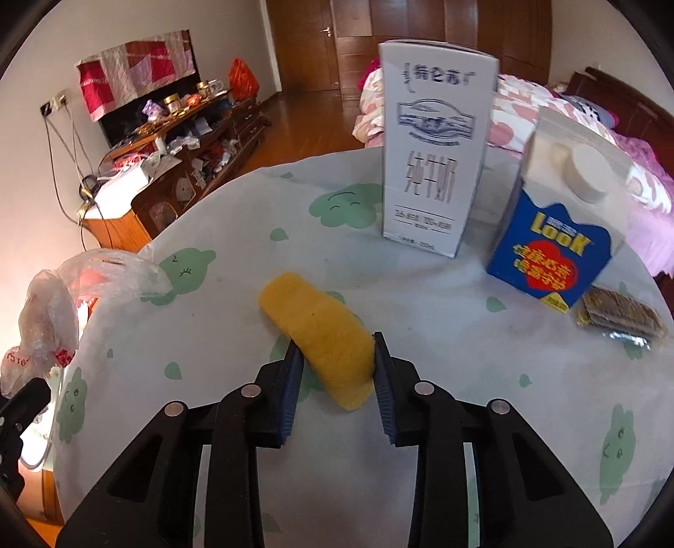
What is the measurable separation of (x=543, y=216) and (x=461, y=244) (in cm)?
7.0

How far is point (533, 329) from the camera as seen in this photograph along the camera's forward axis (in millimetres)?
120

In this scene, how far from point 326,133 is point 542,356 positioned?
81.51 inches

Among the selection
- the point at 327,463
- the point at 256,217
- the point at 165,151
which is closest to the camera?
the point at 327,463

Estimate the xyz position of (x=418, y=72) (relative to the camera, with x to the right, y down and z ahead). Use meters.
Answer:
(0.038, -0.092, 0.086)

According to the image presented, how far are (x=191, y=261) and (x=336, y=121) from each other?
228.4 centimetres

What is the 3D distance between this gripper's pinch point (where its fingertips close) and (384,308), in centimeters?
3.6

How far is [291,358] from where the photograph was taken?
99 mm

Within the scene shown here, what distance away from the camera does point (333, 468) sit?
3.72 inches

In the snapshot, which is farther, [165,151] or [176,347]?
[165,151]

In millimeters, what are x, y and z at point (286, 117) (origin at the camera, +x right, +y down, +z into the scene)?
(-470, -1592, 2228)

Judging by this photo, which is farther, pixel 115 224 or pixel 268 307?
pixel 115 224

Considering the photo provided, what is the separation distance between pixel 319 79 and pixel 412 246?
3751mm

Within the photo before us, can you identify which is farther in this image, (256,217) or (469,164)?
(256,217)

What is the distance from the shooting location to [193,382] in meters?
0.123

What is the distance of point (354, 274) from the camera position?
0.530 feet

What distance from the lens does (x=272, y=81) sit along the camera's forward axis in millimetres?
2853

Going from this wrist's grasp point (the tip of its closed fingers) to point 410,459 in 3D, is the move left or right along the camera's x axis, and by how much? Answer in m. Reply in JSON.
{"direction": "right", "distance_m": 0.034}

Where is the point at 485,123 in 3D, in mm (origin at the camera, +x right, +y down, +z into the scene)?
(70, -71, 90)

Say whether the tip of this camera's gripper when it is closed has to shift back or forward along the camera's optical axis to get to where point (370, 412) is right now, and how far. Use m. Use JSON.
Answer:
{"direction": "back", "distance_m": 0.019}

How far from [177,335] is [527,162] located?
226 mm

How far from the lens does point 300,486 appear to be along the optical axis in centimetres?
9.0

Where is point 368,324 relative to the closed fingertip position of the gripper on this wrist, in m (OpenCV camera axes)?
(0.018, -0.010, 0.010)

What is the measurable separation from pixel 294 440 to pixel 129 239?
1.220m

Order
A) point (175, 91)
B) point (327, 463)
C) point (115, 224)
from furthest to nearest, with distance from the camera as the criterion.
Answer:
point (175, 91) > point (115, 224) > point (327, 463)

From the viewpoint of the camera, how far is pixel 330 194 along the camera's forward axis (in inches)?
8.19

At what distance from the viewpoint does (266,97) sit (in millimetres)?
2798
